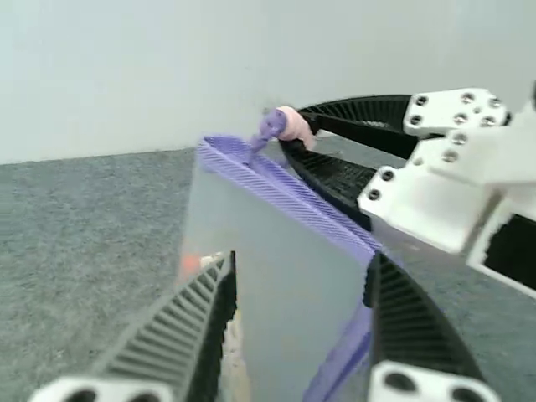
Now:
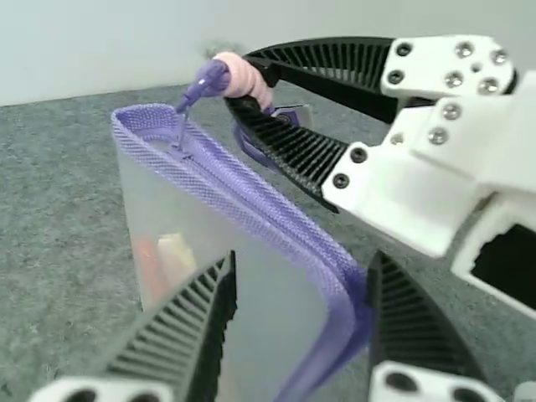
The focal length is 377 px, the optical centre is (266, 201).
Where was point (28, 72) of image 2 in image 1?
[74, 131]
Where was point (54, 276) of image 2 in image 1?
[82, 308]
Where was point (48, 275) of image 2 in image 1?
[77, 306]
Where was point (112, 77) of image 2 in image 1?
[146, 139]
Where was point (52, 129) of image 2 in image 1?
[90, 181]
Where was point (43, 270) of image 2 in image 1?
[72, 302]
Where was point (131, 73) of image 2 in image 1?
[163, 136]
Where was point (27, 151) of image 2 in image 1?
[66, 198]
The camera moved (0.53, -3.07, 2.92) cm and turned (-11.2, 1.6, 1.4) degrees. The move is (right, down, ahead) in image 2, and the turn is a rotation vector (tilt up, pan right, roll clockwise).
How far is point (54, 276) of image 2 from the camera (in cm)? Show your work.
Same point in image 1: (82, 308)
Lens distortion: small
With the camera's turn undone = (82, 308) rotated by (11.2, -1.6, -1.4) degrees = (77, 237)
Disparity in y = 237 - 276 = -39 px
Pixels from centre = 237 - 201 = 36 px
Depth = (focal length * move down - pixels from centre * move ahead) / disparity = (377 * (-3.07) - 36 * 2.92) / (-39) = (-1157.39 - 105.12) / (-39) = -1262.51 / (-39) = 32.4 cm
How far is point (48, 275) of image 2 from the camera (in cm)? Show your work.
Same point in image 1: (77, 306)
Lens distortion: small
With the camera's turn undone = (77, 306) rotated by (11.2, -1.6, -1.4) degrees = (72, 235)
Disparity in y = 235 - 275 = -40 px
Pixels from centre = 235 - 201 = 34 px
Depth = (focal length * move down - pixels from centre * move ahead) / disparity = (377 * (-3.07) - 34 * 2.92) / (-40) = (-1157.39 - 99.28) / (-40) = -1256.67 / (-40) = 31.4 cm
